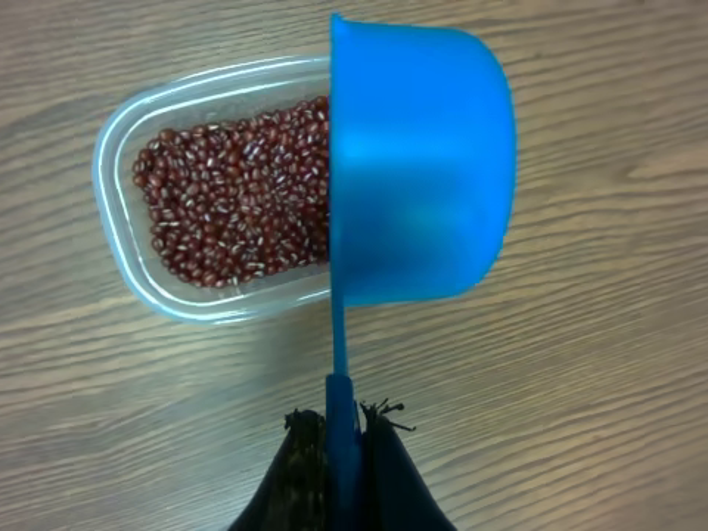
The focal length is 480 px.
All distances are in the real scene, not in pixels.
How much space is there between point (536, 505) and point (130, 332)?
1.022 feet

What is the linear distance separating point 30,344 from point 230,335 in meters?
0.118

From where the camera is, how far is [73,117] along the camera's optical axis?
28.1cm

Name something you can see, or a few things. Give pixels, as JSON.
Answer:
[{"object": "clear tub", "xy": [111, 176]}, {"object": "blue scoop", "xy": [422, 162]}]

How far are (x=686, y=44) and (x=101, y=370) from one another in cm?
46.0

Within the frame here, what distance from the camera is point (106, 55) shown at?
28.2 cm

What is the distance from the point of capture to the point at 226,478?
0.314 m

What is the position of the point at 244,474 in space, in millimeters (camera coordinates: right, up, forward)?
(-72, -138, 315)

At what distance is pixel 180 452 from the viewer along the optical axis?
12.11 inches

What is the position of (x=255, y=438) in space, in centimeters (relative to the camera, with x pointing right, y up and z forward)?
(-6.4, -11.4, 31.5)

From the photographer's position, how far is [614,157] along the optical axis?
0.340 m

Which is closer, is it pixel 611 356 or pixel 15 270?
pixel 15 270

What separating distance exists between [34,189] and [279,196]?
0.146m

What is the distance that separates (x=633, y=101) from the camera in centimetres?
33.9

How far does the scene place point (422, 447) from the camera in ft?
1.098

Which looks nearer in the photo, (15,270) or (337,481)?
(337,481)

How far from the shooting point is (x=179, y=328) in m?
0.301

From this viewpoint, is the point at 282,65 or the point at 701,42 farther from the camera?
the point at 701,42
